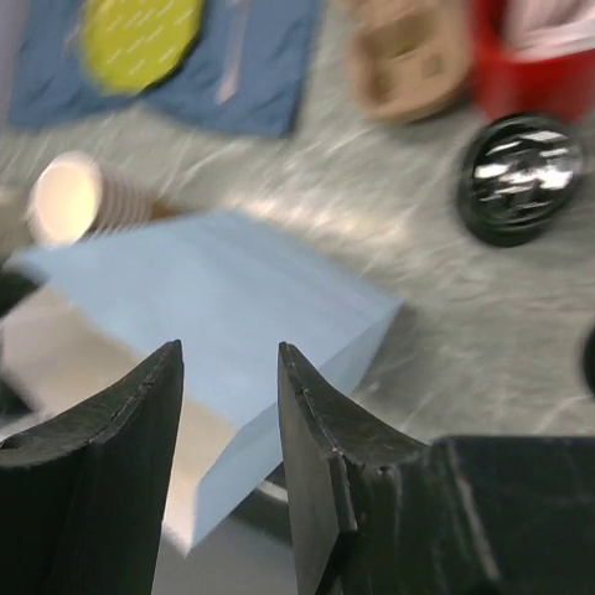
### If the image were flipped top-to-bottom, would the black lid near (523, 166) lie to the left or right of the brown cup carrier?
Right

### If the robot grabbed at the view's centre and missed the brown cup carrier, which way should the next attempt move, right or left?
Right

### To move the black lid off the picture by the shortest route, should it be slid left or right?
Right

